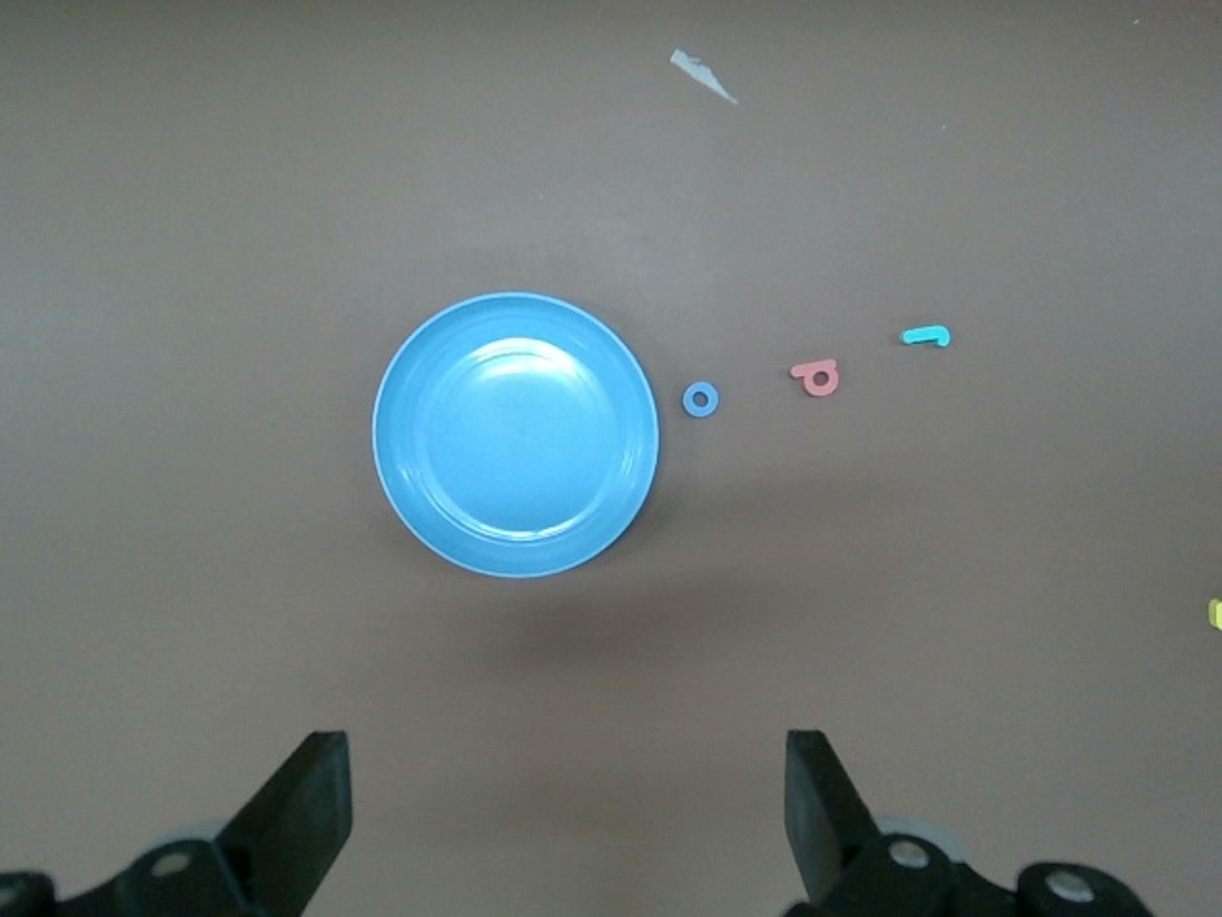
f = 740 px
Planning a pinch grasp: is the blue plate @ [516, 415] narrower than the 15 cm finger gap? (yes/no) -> no
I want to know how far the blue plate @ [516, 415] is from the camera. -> about 52.7 cm
